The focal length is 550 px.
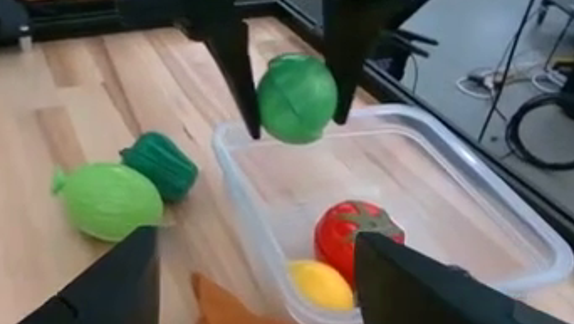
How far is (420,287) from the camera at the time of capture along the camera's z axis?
0.281 feet

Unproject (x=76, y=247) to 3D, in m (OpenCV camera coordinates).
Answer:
(-0.139, 0.057, 0.346)

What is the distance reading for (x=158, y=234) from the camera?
1.214 ft

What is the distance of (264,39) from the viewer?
64.0cm

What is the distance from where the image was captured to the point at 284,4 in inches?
27.18

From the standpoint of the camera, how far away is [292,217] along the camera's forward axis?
0.408 m

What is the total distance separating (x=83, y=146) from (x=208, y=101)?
13.4 cm

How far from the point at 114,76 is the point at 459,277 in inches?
19.29

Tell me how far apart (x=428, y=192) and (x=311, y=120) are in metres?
0.189

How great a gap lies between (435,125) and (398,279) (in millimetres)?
335

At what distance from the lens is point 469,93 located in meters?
2.466

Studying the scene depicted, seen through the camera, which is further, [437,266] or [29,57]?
[29,57]

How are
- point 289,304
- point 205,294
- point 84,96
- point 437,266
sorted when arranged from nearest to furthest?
1. point 437,266
2. point 289,304
3. point 205,294
4. point 84,96

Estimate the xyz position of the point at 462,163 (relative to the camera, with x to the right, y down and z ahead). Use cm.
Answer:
(11.6, 0.1, 39.0)

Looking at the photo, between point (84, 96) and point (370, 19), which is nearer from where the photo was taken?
point (370, 19)

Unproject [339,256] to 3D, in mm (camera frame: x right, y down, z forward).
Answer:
(30, 56, 331)

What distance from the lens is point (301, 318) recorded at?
26.1 cm

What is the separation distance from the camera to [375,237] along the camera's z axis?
106mm

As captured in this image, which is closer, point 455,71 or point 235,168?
point 235,168

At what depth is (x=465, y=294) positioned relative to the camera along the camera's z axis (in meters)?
0.083

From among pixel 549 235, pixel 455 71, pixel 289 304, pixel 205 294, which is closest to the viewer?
pixel 289 304

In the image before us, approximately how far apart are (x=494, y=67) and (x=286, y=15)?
224.6cm

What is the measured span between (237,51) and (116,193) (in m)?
0.127
